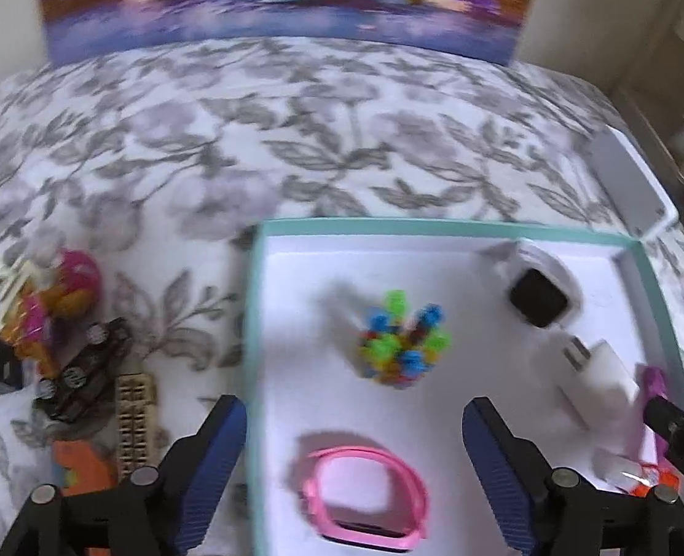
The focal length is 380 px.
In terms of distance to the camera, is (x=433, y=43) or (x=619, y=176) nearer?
(x=619, y=176)

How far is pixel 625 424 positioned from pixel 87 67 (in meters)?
0.630

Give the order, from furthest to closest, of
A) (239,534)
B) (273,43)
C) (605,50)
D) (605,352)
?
(605,50) → (273,43) → (605,352) → (239,534)

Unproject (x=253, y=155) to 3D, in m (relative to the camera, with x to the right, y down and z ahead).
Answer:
(-0.066, -0.091, 0.265)

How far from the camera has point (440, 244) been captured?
0.232m

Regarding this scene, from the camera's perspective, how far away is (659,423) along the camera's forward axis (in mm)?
139

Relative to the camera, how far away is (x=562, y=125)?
34.1 centimetres

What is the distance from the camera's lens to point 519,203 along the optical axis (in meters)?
0.274

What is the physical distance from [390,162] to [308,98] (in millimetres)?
96

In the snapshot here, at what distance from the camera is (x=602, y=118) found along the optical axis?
37.7cm

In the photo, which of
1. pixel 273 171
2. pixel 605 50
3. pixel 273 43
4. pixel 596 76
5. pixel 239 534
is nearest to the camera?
pixel 239 534

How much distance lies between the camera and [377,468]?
0.570 feet

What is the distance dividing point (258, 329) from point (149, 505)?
0.122m

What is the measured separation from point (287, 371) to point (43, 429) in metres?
0.160

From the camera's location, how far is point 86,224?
0.226 metres

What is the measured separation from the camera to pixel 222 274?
0.719 feet

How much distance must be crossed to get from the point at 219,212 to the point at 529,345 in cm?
21.7

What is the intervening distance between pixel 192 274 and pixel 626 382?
0.913 ft

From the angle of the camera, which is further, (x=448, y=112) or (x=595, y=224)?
(x=448, y=112)

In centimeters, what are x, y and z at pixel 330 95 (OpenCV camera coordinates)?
(-1.0, -16.2, 30.8)

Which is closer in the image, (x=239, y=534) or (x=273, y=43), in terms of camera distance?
(x=239, y=534)

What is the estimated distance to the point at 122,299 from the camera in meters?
0.204

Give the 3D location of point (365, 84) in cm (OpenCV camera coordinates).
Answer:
(2.1, -18.1, 31.9)
